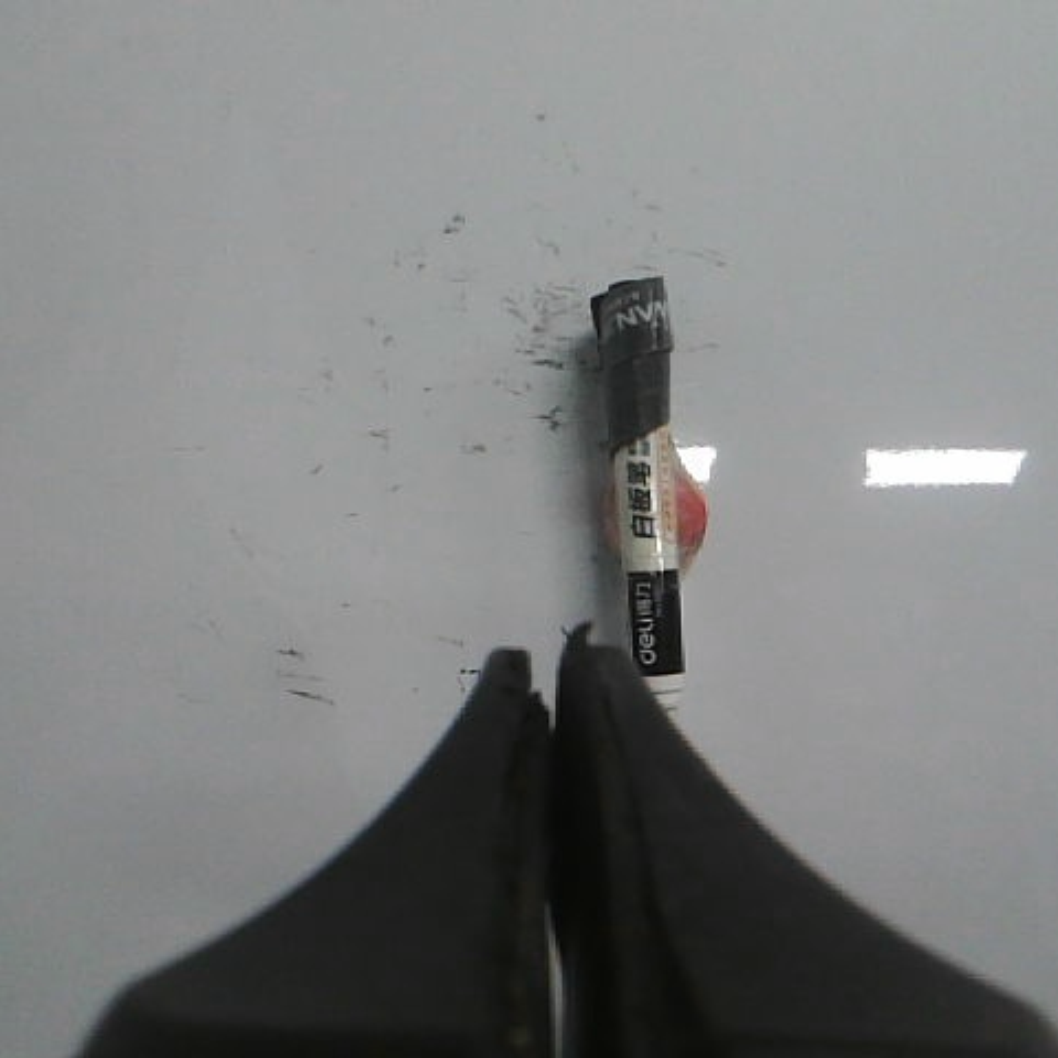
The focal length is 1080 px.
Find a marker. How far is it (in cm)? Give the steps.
Position in the image: (629, 314)
Edges: (626, 280), (675, 701)
Apparent span = √((675 − 626)² + (701 − 280)²) = 424 px
Physical span ≈ 11.7 cm
Distance = focal length × physical span / apparent span = 1080 × 11.7 / 424 = 29.8 cm
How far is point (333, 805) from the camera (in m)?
0.311
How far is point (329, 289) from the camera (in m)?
0.323
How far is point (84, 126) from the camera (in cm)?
32.8
